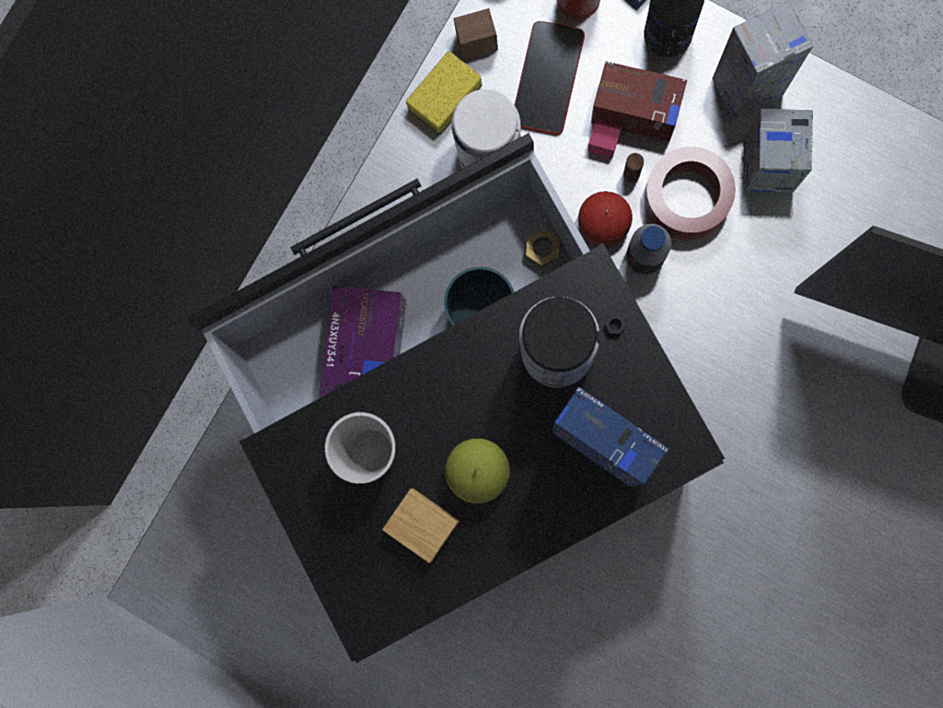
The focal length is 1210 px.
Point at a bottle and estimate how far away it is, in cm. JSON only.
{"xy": [647, 249], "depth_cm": 150.3}
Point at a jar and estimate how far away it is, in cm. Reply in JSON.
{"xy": [483, 124], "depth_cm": 150.1}
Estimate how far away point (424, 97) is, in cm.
162.7
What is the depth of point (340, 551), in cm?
127.5
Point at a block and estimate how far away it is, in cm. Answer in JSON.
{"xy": [421, 525], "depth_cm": 124.7}
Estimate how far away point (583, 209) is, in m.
1.579
